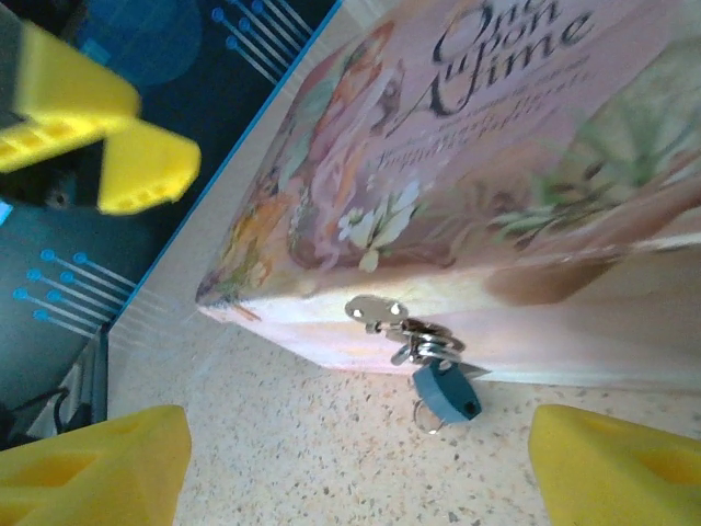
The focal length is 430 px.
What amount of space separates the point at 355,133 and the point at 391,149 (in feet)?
0.115

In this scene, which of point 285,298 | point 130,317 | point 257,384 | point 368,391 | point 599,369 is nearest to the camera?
point 599,369

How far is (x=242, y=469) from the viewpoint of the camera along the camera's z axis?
0.261 meters

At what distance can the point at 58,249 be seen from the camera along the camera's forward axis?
0.673 metres

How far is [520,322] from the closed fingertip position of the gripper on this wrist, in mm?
52

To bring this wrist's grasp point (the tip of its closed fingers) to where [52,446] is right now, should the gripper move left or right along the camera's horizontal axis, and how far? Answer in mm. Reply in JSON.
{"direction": "left", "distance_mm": 53}

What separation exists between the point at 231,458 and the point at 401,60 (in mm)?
251

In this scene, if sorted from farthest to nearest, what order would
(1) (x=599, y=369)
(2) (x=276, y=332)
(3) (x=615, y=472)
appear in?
(2) (x=276, y=332)
(1) (x=599, y=369)
(3) (x=615, y=472)

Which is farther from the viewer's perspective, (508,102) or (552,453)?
(508,102)

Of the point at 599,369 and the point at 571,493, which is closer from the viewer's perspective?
the point at 571,493

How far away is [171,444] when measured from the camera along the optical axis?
86 mm

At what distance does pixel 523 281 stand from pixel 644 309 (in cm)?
2.5

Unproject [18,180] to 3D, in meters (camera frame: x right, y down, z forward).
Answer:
(-0.163, -0.042, 0.206)

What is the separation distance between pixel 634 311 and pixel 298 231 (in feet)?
0.388

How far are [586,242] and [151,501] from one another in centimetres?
9.5

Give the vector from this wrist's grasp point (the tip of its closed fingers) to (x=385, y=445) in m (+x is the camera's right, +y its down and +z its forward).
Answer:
(0.014, 0.047, 0.104)

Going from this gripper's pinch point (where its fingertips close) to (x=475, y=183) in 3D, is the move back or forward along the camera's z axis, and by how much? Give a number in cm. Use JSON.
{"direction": "forward", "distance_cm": 1.9}

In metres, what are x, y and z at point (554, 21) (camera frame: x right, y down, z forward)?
(0.059, -0.071, 0.123)

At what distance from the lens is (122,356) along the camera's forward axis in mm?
561

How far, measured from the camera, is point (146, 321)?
562 millimetres

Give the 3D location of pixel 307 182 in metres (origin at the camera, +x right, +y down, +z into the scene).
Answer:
(-0.020, -0.038, 0.191)

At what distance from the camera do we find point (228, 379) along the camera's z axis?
329 millimetres

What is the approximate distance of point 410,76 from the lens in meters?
0.170

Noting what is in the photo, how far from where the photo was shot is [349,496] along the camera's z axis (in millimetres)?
195

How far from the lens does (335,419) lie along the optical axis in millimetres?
227

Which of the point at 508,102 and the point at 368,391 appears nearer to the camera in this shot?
the point at 508,102

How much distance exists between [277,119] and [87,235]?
36.7 cm
